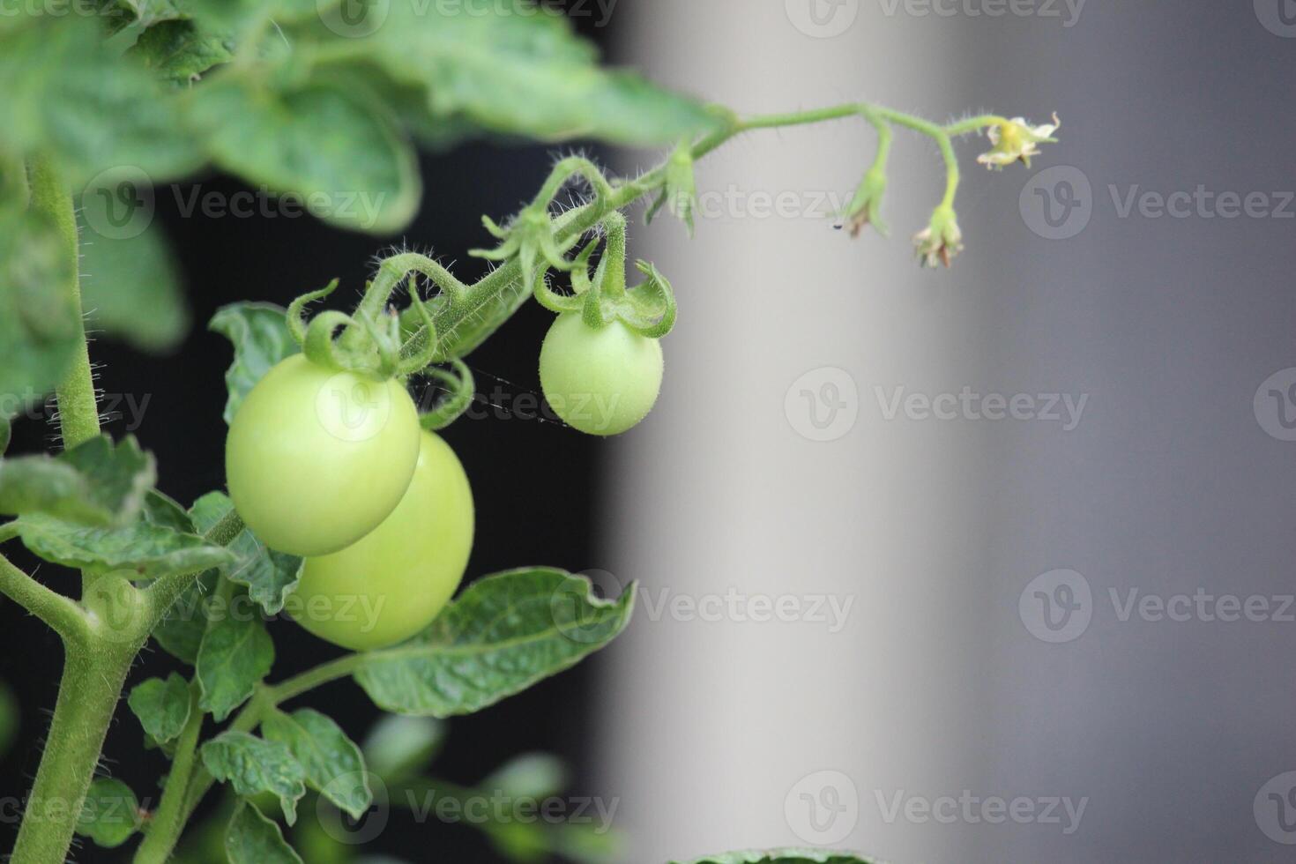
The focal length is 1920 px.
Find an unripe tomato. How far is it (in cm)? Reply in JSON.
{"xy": [393, 562], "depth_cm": 33.4}
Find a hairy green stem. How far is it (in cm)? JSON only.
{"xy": [640, 185], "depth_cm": 28.1}
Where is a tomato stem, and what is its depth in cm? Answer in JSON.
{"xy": [78, 372], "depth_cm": 30.6}
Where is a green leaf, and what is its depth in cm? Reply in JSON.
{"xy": [495, 643], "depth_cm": 35.2}
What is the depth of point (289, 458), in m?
0.29
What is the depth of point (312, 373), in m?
0.30
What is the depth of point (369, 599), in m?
0.34
